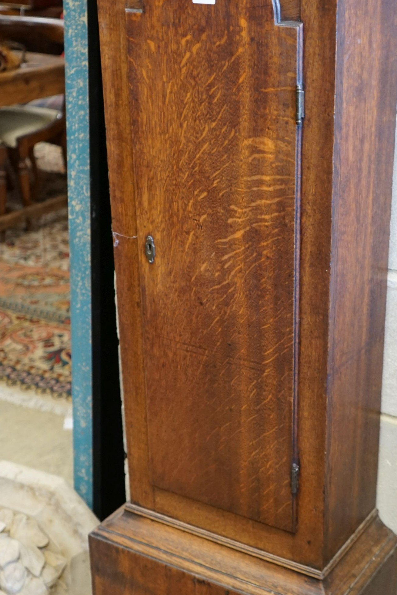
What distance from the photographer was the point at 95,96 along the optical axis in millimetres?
1711

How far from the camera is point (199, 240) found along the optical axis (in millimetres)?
1320

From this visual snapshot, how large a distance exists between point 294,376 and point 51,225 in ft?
10.5

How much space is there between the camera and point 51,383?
9.81 feet

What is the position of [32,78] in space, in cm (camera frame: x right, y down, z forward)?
(-66, -88, 404)

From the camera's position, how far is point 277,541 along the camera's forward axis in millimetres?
1414

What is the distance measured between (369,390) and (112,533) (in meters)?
0.47

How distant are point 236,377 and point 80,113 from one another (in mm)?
646

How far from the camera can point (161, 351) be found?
143cm

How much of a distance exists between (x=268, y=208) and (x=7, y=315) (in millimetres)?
2341

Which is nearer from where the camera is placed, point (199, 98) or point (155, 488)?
point (199, 98)

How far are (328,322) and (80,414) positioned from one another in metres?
0.86

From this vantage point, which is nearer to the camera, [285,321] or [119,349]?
[285,321]

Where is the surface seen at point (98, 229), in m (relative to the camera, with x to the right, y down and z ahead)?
(-0.18, -0.12, 1.81)

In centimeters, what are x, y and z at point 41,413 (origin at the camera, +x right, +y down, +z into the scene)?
(-44, 33, 284)

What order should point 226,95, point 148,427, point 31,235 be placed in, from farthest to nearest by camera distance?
1. point 31,235
2. point 148,427
3. point 226,95

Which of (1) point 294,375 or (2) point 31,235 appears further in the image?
(2) point 31,235

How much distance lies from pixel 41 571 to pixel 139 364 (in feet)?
1.96

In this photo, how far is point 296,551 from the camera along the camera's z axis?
140 cm

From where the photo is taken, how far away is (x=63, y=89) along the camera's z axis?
14.7 feet

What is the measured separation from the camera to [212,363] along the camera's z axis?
1.38 m

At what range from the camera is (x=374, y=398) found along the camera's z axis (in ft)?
4.78

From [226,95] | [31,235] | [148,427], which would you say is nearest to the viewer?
[226,95]
